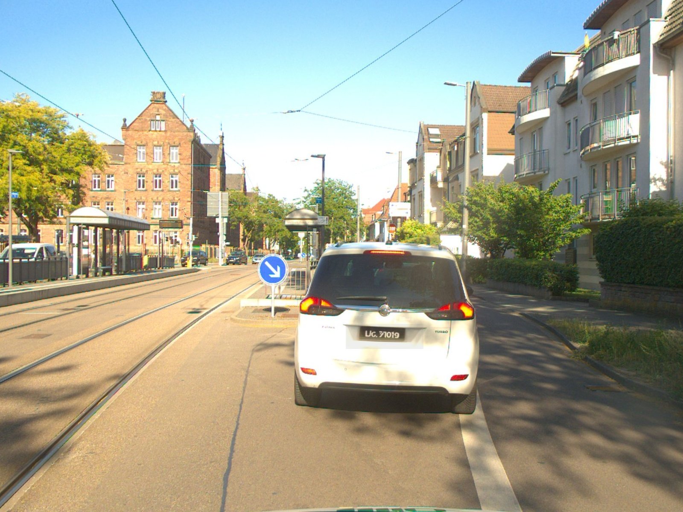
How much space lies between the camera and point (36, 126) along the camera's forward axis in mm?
56445

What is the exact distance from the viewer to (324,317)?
634 centimetres

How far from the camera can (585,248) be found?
30.6 m

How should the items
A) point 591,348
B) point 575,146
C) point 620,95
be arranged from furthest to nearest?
point 575,146, point 620,95, point 591,348

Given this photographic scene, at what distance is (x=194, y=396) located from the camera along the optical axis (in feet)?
24.5

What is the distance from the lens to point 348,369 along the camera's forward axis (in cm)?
618

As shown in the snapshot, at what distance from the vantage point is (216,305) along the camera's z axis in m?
20.1

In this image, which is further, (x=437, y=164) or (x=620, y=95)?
(x=437, y=164)

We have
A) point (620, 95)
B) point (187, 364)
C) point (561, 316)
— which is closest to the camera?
point (187, 364)

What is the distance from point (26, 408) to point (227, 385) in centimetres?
212

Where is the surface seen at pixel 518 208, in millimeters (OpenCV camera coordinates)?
(7405, -1907, 28605)

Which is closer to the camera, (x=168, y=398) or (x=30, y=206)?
(x=168, y=398)

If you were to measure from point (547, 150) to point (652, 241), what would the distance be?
66.5 ft

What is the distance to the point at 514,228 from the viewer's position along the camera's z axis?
28.0 metres

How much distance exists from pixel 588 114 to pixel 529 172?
648 centimetres

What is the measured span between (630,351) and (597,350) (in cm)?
70

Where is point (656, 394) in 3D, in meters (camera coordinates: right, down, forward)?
(3.54, 1.49, 7.69)

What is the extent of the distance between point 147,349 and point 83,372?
6.93 feet

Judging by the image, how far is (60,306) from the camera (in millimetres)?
19725

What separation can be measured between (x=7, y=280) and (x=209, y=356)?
17.3m

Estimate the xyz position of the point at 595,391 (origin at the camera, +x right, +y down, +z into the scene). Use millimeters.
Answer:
(3021, 1542, 8160)

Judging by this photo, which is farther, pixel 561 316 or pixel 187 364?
pixel 561 316

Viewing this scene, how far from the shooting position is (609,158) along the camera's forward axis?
28.1 metres
